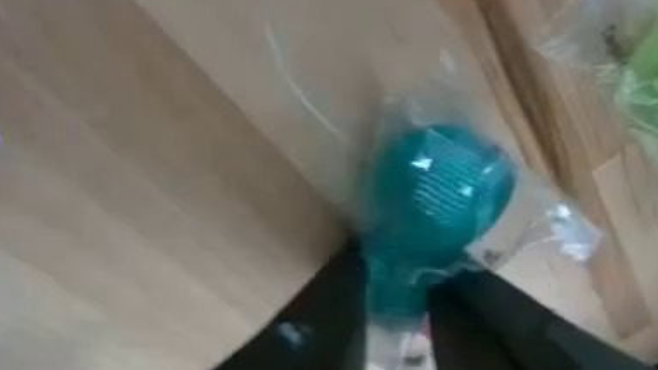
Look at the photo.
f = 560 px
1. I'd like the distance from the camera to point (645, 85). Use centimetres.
9.5 centimetres
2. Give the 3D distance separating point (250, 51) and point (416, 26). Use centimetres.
2.5 centimetres
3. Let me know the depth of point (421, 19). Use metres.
0.084 metres
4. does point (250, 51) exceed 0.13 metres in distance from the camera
no
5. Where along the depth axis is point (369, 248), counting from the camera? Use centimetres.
10.1 centimetres
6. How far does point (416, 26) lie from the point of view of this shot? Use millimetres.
85 millimetres
